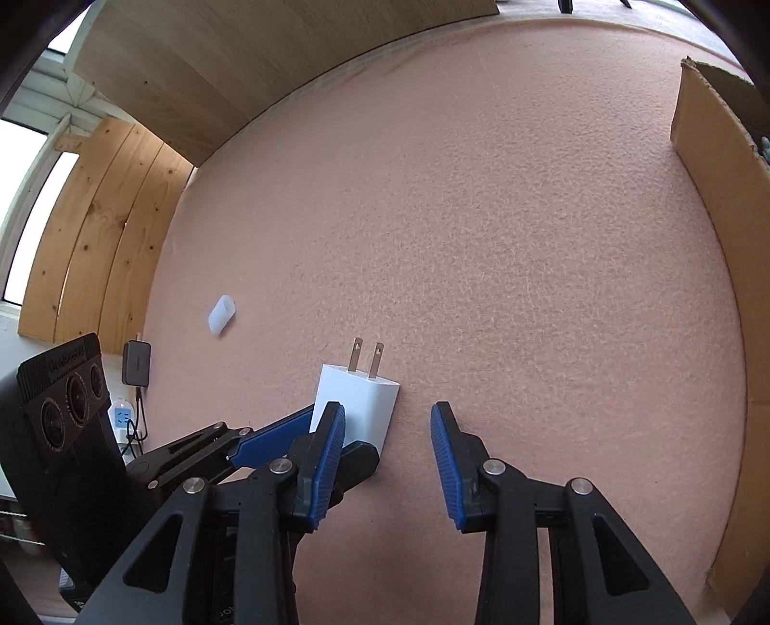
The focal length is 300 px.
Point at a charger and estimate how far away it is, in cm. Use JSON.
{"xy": [359, 399], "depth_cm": 12.6}
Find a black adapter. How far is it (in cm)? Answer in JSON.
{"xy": [136, 363], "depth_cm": 31.6}
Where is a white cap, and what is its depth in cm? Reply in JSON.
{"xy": [222, 315], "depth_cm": 22.0}
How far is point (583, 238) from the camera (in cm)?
11.0
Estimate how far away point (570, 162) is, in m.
0.116
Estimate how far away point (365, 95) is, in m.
0.207
